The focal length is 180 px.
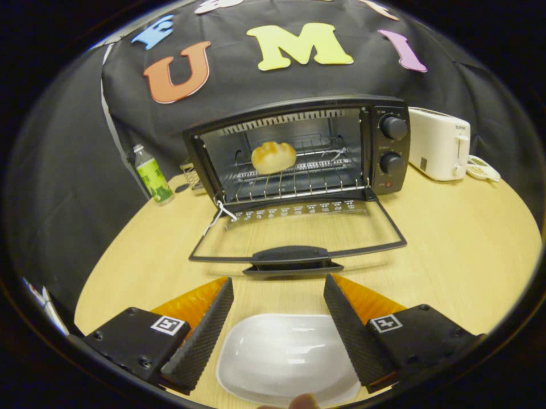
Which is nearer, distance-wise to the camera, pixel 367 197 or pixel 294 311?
pixel 294 311

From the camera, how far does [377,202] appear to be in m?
0.26

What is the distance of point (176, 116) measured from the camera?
542 mm

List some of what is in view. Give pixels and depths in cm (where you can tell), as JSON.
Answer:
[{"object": "toaster oven", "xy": [390, 147], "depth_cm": 21.2}, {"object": "counter", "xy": [455, 238]}, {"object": "wire rack", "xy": [302, 176]}]

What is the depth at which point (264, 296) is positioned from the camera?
7.18 inches

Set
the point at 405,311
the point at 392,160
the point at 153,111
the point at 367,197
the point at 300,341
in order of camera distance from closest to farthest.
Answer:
the point at 405,311
the point at 300,341
the point at 392,160
the point at 367,197
the point at 153,111

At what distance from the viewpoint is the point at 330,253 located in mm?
165

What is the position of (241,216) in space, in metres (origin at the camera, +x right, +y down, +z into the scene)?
(-0.057, 0.024, 0.329)

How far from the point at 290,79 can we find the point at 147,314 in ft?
2.28

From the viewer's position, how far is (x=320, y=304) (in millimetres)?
159

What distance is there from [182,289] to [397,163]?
0.36 m

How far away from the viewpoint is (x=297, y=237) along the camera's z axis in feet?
0.84

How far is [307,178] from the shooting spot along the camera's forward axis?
0.32 m

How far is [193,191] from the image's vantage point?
44.1 cm

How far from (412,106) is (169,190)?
3.086 feet

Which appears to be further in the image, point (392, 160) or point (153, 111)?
point (153, 111)

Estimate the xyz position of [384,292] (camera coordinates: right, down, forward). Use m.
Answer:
(0.120, 0.109, 0.147)

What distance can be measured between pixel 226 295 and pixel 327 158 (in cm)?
34.0
